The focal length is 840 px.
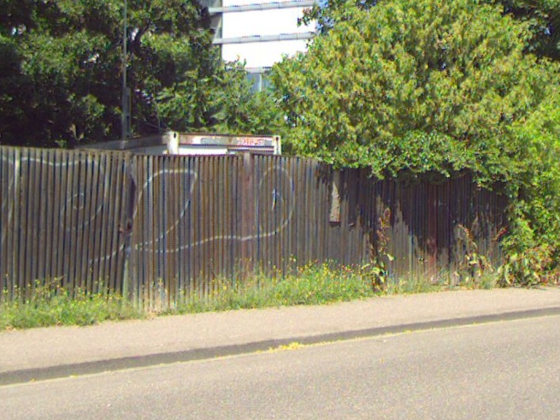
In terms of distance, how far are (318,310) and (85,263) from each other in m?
2.97

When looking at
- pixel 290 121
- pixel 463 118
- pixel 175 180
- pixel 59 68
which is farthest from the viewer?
pixel 59 68

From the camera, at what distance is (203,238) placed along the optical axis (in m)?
11.5

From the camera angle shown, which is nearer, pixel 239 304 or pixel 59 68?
pixel 239 304

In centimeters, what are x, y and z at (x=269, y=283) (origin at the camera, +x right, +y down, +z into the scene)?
(-16, 99, 1183)

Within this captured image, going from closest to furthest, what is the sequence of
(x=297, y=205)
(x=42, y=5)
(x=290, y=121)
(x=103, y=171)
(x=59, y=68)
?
1. (x=103, y=171)
2. (x=297, y=205)
3. (x=290, y=121)
4. (x=59, y=68)
5. (x=42, y=5)

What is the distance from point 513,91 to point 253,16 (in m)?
63.6

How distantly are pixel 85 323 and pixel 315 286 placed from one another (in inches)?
150

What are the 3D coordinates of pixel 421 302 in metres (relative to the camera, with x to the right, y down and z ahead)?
(1.92, 1.21, 11.69)

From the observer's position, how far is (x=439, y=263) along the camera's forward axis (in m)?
14.8

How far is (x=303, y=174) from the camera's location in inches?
498

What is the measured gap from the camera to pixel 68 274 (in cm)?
1027

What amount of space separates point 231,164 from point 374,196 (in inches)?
115

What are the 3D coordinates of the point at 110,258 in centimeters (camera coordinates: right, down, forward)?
(-216, 60, 1064)

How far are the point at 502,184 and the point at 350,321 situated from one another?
6595mm

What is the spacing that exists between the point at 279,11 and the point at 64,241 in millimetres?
70481

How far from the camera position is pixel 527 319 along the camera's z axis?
10.9 meters

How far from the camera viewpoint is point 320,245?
13.0 m

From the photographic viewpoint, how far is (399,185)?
556 inches

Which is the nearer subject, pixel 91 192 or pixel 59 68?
pixel 91 192

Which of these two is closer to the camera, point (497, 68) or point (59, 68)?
point (497, 68)

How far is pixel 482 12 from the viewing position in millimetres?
18888

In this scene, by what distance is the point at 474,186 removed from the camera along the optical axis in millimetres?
15414
